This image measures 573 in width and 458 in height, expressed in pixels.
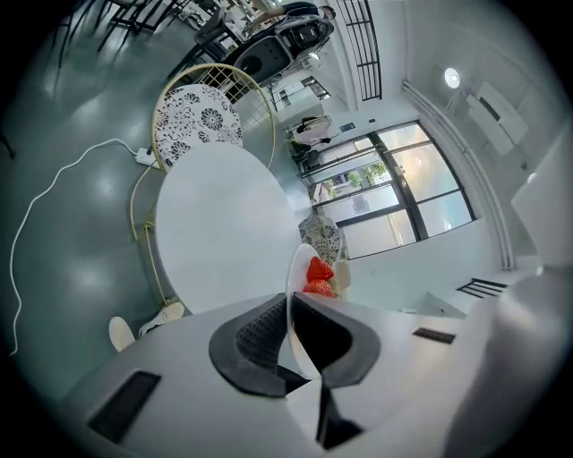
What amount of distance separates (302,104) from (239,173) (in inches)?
181.47

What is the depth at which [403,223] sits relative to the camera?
286.3 centimetres

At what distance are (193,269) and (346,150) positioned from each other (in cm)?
466.0

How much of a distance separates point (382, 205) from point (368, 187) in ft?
2.109

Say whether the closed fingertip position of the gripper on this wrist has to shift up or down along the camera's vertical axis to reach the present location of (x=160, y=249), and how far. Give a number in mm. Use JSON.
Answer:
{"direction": "up", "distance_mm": 28}

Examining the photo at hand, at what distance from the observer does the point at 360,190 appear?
3495mm

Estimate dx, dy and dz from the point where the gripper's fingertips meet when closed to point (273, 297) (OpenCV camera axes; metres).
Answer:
(-0.019, -0.002, -0.014)

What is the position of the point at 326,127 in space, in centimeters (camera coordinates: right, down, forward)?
(109.5, -289.2, 325.0)

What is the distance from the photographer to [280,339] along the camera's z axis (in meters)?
0.085

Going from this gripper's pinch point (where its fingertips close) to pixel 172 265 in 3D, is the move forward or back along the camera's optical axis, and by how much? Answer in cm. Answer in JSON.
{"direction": "forward", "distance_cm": 3.5}

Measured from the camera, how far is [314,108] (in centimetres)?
315.7

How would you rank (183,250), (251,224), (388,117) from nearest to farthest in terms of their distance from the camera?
(183,250) → (251,224) → (388,117)

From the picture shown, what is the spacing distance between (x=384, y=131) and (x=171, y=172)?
214.56 inches

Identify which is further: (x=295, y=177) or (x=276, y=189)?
(x=295, y=177)

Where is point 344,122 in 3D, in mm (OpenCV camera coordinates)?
(1695, -3223, 3284)

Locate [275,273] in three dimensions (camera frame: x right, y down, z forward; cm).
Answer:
(-3.3, 11.7, 35.1)

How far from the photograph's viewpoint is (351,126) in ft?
11.031

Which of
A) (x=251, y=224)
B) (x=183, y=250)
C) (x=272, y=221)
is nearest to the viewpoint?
(x=183, y=250)

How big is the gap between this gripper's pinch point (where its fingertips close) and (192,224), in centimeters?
18.5

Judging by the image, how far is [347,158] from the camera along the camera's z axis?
11.939ft

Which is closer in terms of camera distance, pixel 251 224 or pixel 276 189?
pixel 251 224

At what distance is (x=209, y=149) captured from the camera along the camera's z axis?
242 mm

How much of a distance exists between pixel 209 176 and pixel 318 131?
166.10 inches

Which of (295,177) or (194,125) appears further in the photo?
(295,177)

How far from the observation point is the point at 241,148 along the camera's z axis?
1.128 feet

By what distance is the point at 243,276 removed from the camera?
0.254m

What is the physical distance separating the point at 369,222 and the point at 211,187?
3.796 meters
